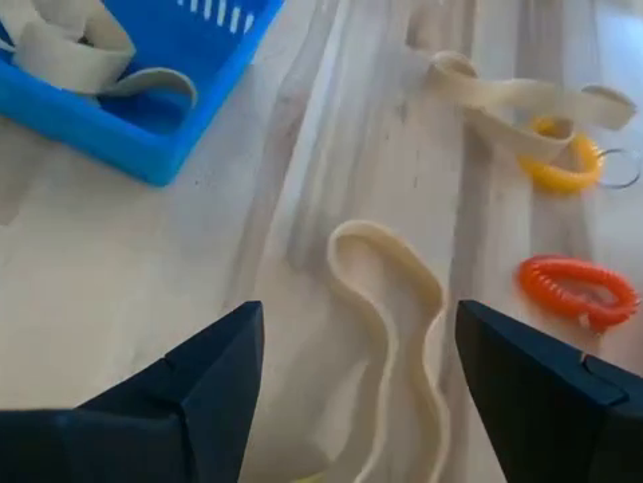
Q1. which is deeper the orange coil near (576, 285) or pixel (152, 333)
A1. the orange coil near (576, 285)

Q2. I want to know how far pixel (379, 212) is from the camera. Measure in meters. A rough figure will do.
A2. 0.21 m

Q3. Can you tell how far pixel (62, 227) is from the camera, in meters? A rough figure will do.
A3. 0.17 m

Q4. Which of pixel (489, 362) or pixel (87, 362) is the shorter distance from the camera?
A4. pixel (489, 362)

